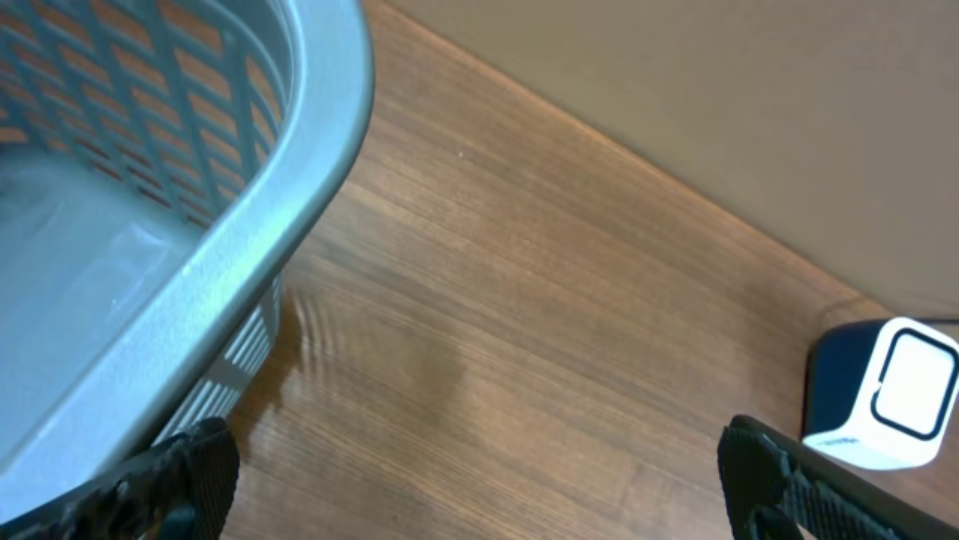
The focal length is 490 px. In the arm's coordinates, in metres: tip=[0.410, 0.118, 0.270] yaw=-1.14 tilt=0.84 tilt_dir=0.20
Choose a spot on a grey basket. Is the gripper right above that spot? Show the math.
Grey basket: at (185, 105)
Going straight down, the gripper lands at: (380, 448)
Offset right in the picture ~ -0.112 m
Offset up in the picture ~ 0.143 m
Picture right, in the arm's axes = (cos(yaw), sin(yaw)) = (cos(-1.14), sin(-1.14)) = (0.418, -0.909)
Picture up, in the arm's axes = (-sin(yaw), cos(yaw)) = (0.909, 0.418)
Move = offset right * picture right + offset up * picture up = -0.112 * (0.418, -0.909) + 0.143 * (0.909, 0.418) = (0.083, 0.162) m
New position = tip + move = (0.410, 0.118) + (0.083, 0.162) = (0.493, 0.280) m
Length of the move = sqrt(0.083**2 + 0.162**2) = 0.182 m
Lined up (within 0.02 m)? 0.182 >= 0.02, so no
